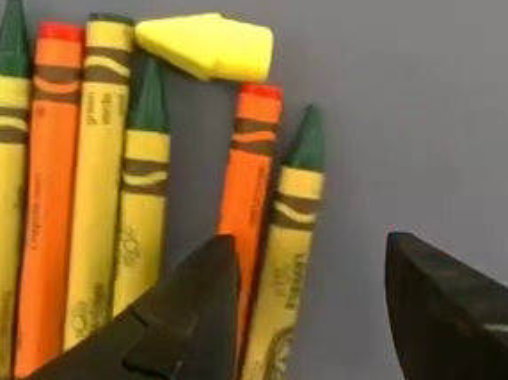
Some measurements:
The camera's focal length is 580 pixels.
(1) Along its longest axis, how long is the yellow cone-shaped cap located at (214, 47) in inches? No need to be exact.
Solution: 1 inch
